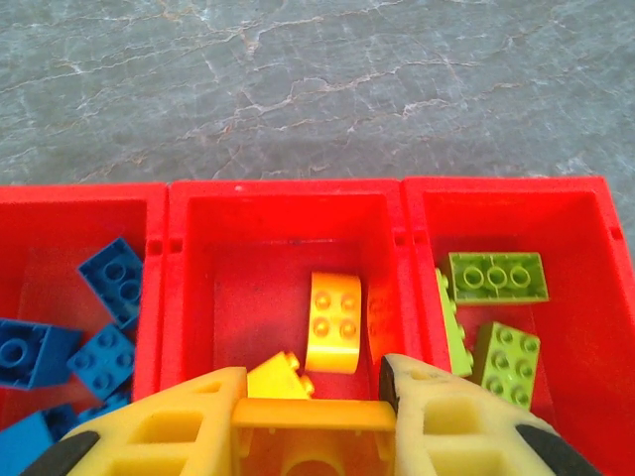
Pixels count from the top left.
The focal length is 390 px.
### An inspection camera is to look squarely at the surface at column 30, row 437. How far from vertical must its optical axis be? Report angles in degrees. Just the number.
1

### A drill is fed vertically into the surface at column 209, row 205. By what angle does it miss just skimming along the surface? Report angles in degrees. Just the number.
5

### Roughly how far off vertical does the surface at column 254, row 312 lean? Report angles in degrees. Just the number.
88

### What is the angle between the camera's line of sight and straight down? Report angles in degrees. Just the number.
18

